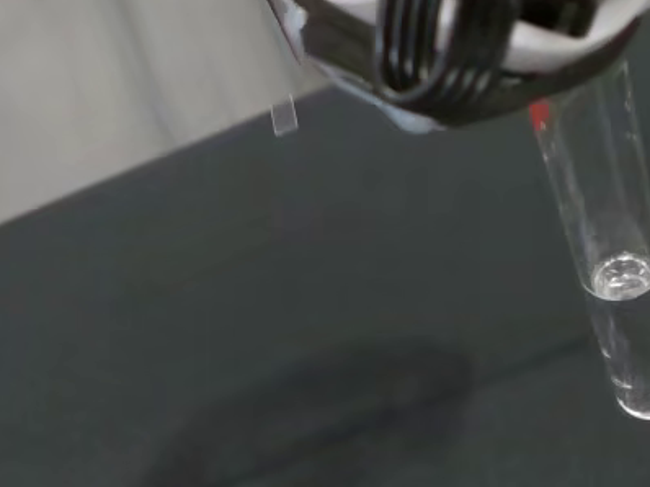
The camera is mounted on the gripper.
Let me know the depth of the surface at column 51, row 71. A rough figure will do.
Maybe 1.25 meters.
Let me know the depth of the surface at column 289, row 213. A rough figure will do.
Maybe 0.62 meters.
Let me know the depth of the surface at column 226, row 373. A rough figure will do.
Maybe 0.53 meters.
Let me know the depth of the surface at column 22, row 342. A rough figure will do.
Maybe 0.62 meters.
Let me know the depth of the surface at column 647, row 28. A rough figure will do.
Maybe 0.63 meters.
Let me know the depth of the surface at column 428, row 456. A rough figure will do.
Maybe 0.44 meters.
